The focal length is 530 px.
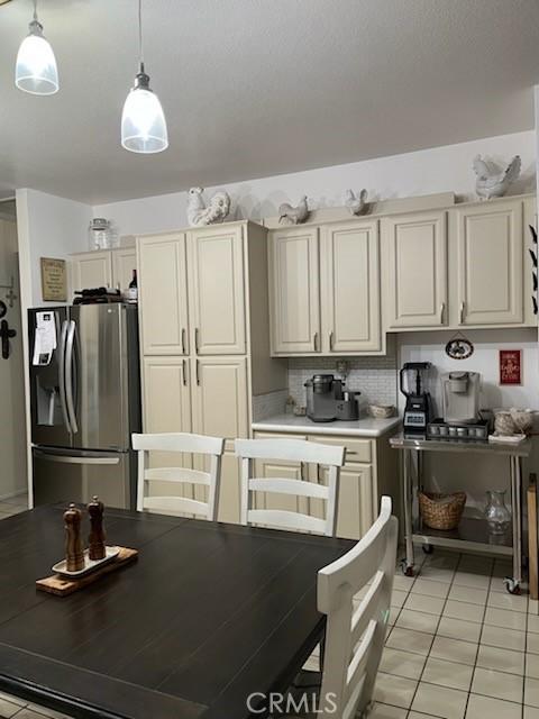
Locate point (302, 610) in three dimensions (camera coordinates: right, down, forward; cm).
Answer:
(8, 61, 130)

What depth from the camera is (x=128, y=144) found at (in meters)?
1.80

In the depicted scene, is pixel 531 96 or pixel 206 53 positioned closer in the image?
pixel 206 53

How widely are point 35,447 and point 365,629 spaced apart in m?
3.61

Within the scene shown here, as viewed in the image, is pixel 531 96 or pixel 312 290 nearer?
pixel 531 96

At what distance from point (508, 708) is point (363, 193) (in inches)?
112

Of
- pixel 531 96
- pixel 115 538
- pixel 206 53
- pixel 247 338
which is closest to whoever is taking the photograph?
pixel 115 538

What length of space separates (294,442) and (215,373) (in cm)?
161

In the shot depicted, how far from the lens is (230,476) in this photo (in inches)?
141

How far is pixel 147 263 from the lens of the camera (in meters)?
3.86

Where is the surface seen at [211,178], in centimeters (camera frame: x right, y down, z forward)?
(-44, -138, 404)

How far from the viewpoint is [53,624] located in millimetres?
1252

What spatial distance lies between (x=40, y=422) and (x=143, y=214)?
6.36 feet

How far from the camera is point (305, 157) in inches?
144

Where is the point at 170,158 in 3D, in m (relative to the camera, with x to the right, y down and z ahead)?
(-0.67, -1.35, 3.59)

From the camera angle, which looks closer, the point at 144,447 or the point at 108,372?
the point at 144,447

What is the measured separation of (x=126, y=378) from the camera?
3811mm

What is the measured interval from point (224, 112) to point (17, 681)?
8.96 ft

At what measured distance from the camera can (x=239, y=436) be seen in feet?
11.8

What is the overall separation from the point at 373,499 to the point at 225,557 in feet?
5.67

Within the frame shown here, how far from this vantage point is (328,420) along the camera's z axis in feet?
11.4

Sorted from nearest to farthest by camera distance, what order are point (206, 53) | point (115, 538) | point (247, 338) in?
point (115, 538) → point (206, 53) → point (247, 338)

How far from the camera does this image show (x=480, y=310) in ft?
10.3
